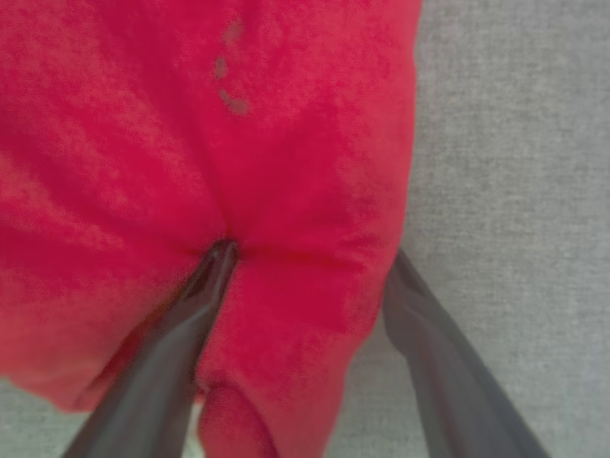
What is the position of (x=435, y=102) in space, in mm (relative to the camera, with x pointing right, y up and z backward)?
(31, 30, -82)

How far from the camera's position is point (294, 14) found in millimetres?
81

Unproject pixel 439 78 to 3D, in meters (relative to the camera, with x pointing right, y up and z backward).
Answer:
(0.032, 0.036, -0.081)

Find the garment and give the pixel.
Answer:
(79, 118)

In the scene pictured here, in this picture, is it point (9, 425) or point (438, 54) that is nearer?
point (438, 54)

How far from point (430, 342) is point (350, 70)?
63 mm

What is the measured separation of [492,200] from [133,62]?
9.4 centimetres

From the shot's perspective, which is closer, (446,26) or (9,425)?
(446,26)

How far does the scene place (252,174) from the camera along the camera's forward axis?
8.9 cm

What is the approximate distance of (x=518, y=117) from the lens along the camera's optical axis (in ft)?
0.268

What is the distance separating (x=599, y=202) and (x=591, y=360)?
0.141ft

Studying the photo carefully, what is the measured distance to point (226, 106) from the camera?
0.086 m

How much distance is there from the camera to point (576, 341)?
89 millimetres

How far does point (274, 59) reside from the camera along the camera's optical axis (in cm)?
8.3

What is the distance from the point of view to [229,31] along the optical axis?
83mm

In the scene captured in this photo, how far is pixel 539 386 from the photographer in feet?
0.299

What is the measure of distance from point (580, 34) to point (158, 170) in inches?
4.31
